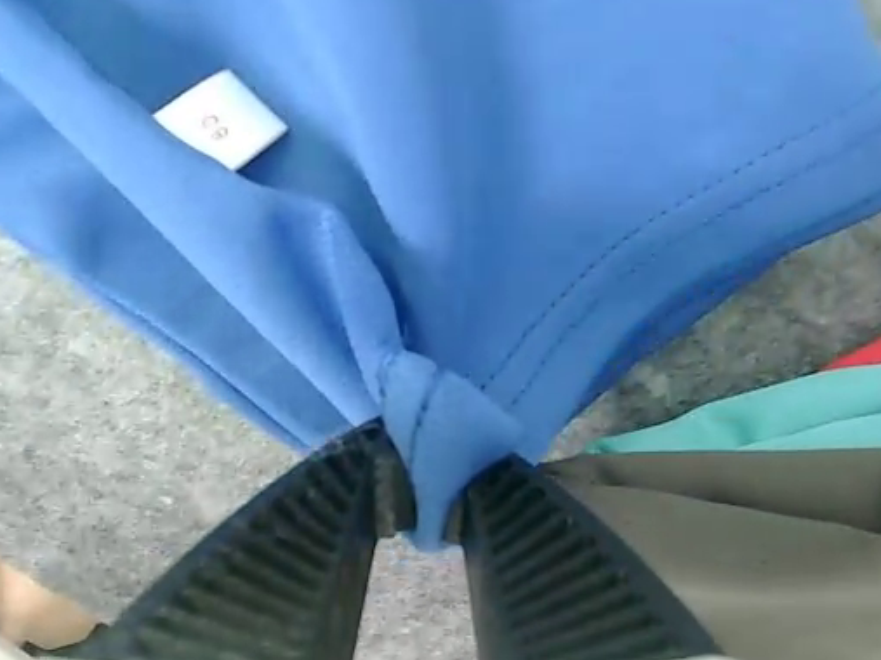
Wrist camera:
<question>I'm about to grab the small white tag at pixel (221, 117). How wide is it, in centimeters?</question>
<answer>Roughly 1.6 centimeters.</answer>
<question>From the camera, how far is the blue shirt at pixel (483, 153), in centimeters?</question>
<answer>Roughly 14.3 centimeters.</answer>
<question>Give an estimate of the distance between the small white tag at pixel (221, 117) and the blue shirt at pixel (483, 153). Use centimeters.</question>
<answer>Roughly 4.8 centimeters.</answer>
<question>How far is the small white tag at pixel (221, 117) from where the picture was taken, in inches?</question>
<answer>Roughly 5.6 inches.</answer>
